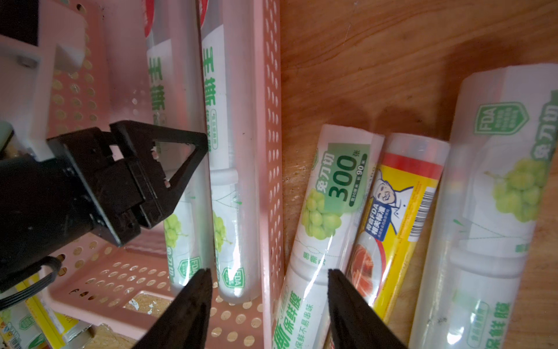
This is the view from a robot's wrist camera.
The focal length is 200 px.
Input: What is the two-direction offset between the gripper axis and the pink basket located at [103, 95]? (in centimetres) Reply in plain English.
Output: Go 22 centimeters to the left and 6 centimeters up.
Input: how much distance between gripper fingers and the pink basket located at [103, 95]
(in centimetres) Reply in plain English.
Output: The pink basket is 30 centimeters away.
